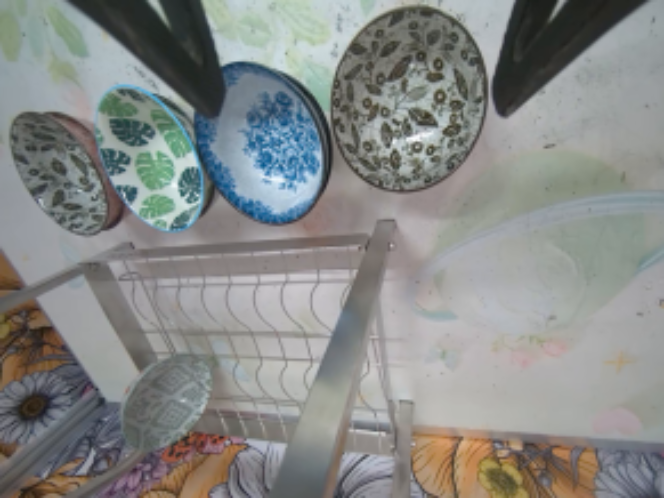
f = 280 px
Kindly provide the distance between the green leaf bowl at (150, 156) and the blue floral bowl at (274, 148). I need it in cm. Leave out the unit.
14.5

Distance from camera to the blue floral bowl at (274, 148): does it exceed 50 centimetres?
No.

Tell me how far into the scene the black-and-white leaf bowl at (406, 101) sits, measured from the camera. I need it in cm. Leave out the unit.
25.4

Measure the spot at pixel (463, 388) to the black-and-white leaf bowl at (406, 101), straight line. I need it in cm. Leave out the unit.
34.2

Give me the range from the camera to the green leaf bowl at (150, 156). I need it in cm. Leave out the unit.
32.3

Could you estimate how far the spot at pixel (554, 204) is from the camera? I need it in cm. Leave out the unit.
25.3

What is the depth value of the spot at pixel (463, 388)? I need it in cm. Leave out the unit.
36.4

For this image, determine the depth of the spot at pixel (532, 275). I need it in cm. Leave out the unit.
28.3

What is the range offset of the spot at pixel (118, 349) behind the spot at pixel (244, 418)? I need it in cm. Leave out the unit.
9.6

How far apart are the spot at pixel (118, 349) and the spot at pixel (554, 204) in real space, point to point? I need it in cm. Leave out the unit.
70.7

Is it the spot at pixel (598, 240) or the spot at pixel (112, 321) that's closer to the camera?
spot at pixel (598, 240)

